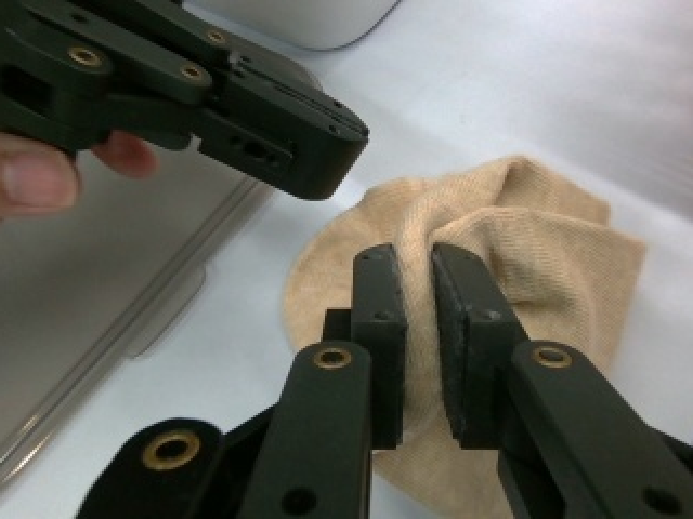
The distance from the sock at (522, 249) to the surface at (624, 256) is 0.026 m.
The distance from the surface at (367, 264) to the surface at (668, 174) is 0.127 m.
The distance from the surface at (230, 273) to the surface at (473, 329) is 0.137 m.
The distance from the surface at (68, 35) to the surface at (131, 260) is 0.118 m.
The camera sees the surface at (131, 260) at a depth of 0.201 m.
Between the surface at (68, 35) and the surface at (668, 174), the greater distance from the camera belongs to the surface at (668, 174).
